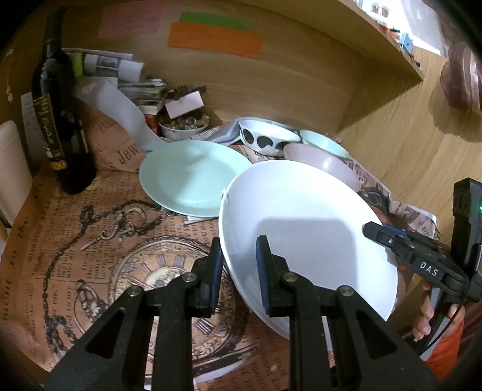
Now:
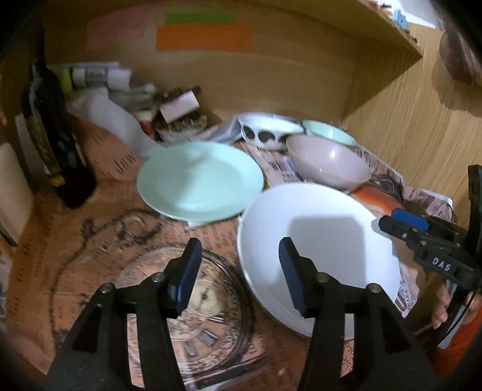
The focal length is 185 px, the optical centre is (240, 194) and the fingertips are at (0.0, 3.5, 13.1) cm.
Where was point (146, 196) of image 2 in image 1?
[147, 188]
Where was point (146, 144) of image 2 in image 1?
[149, 137]
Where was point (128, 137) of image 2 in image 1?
[133, 129]
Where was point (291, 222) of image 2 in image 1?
[278, 221]
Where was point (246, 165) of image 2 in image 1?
[242, 167]
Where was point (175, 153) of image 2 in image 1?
[177, 149]
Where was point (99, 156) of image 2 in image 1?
[103, 144]
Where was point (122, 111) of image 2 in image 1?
[129, 102]
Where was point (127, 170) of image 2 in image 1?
[130, 161]
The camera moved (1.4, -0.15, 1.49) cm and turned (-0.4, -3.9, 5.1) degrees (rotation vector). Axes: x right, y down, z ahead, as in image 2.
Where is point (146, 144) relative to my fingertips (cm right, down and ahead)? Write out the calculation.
Match in image 1: (149, 137)
Lens distortion: large, but it mostly cancels out here
Corrected for the turn = (149, 137) rotated by (0.4, 3.9, -5.1) degrees = (159, 145)
Disparity in x = 159 - 146 = 13 px
Pixels from centre = 159 - 240 = -81 px
Depth = (focal length * move right - pixels from centre * move ahead) / disparity = (185 * 1.4 - (-81) * 1.49) / 13 = (259 - (-120.69)) / 13 = 379.69 / 13 = 29.2 cm
Right of the camera: about -16.9 cm
Down from the camera: about -8.9 cm
From the fingertips = (right, down, depth) - fingertips = (-16.9, -8.9, 29.2) - (0.0, 3.5, 13.1) = (-16.9, -12.4, 16.1) cm
If I closed now, would that point be between the fingertips? no
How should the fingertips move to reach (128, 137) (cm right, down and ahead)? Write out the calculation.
Match in image 1: (133, 129)
Lens distortion: large, but it mostly cancels out here
Corrected for the turn = (133, 129) rotated by (0.4, 3.9, -5.1) degrees = (144, 139)
Disparity in x = 144 - 128 = 16 px
Pixels from centre = 144 - 240 = -96 px
Depth = (focal length * move right - pixels from centre * move ahead) / disparity = (185 * 1.4 - (-96) * 1.49) / 16 = (259 - (-143.04)) / 16 = 402.04 / 16 = 25.1 cm
Right of the camera: about -18.3 cm
Down from the camera: about -9.2 cm
From the fingertips = (right, down, depth) - fingertips = (-18.3, -9.2, 25.1) - (0.0, 3.5, 13.1) = (-18.3, -12.7, 12.0) cm
If I closed now, would that point be between the fingertips? no
